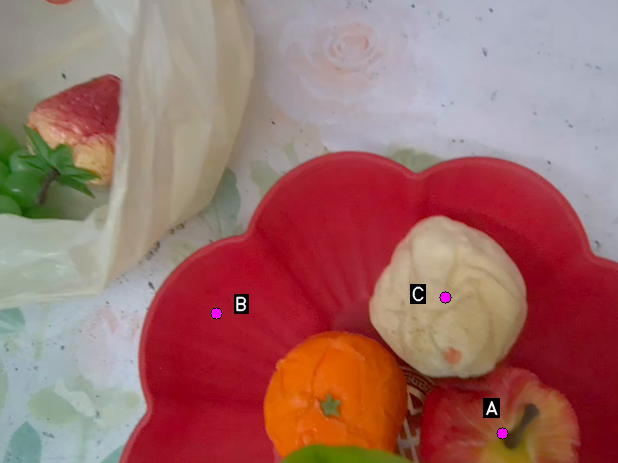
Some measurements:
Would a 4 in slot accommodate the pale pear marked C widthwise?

yes

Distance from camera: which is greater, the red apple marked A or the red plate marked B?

red plate

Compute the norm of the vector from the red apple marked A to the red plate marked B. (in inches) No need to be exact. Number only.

6

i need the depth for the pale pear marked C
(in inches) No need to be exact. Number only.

7

